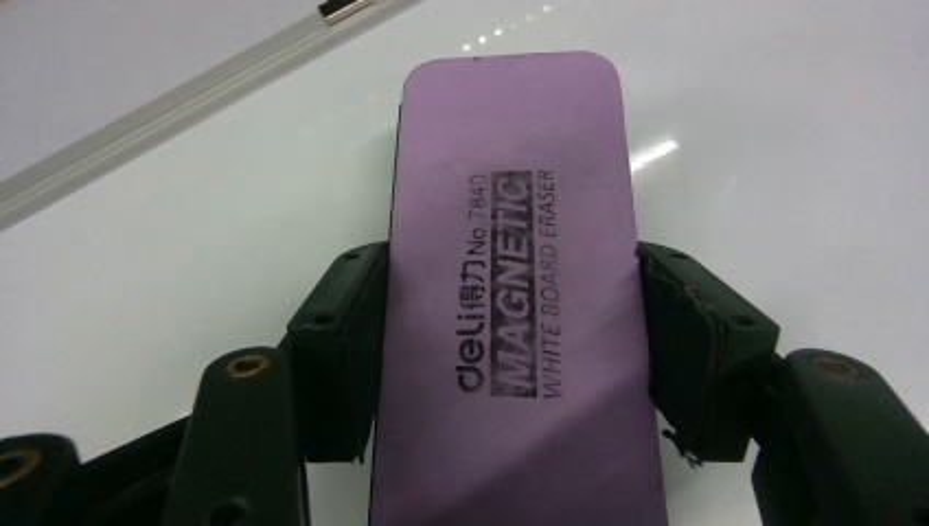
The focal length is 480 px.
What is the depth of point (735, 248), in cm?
12.1
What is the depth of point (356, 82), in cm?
15.3
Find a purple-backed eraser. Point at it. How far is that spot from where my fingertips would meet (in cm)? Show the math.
Where the fingertips would meet: at (505, 294), depth ≈ 11.4 cm
Purple-backed eraser: at (518, 437), depth ≈ 7.7 cm
Ahead = object depth - fingertip depth = 7.7 - 11.4 = -3.7 cm
Right of the fingertips ≈ -0.1 cm
Down from the fingertips ≈ 2.1 cm
Distance = sqrt(ahead^2 + right^2 + down^2) = sqrt((-3.7)^2 + (-0.1)^2 + 2.1^2) = 4.3 cm
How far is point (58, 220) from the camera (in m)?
0.148
